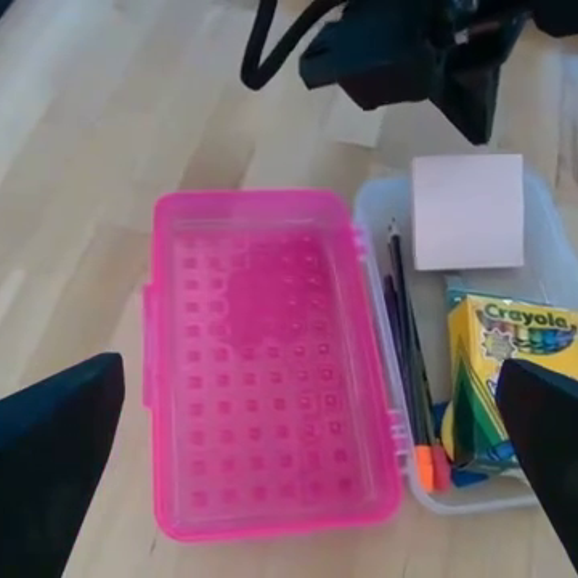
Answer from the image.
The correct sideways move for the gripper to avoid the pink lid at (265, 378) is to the right.
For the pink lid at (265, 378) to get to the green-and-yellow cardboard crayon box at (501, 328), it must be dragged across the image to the right.
